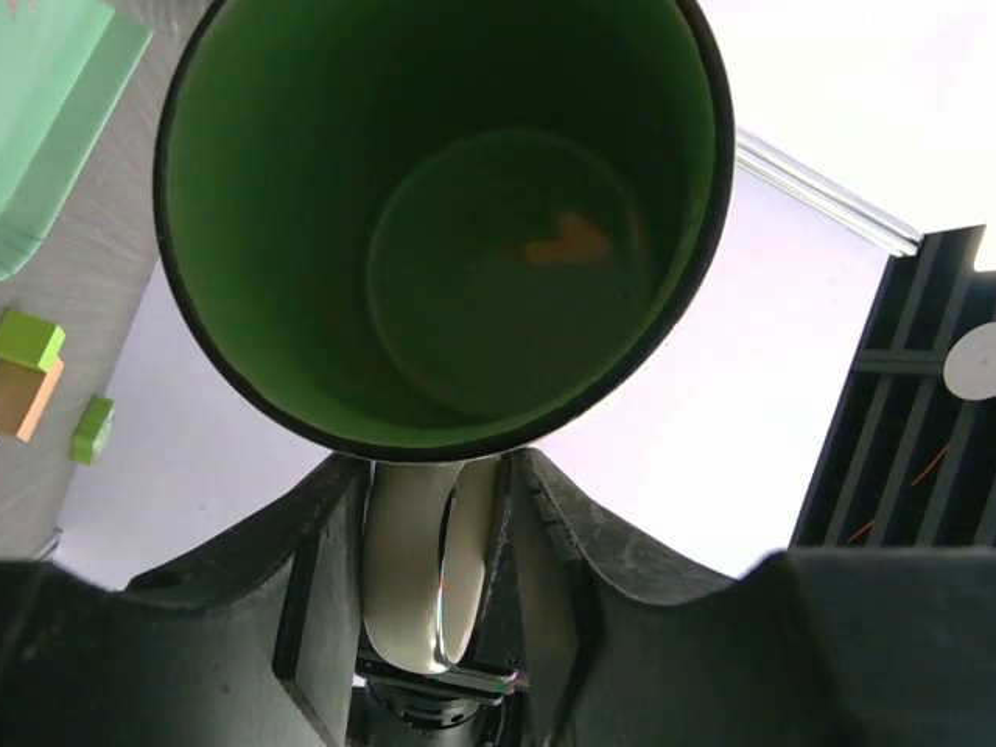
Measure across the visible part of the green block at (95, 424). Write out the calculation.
Actual span ≈ 6.6 cm
Endpoints: (78, 463), (108, 399)
Span in the image = √((108 − 78)² + (463 − 399)²) = 71 px
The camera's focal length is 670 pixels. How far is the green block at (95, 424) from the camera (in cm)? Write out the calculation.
Distance = focal length × actual span / span in the image = 670 × 6.6 / 71 = 62.3 cm
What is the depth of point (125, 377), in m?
0.702
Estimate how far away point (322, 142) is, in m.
0.143
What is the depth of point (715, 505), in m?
0.926
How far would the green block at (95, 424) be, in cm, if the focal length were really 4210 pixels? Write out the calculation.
Distance = focal length × actual span / span in the image = 4210 × 6.6 / 71 = 391.4 cm
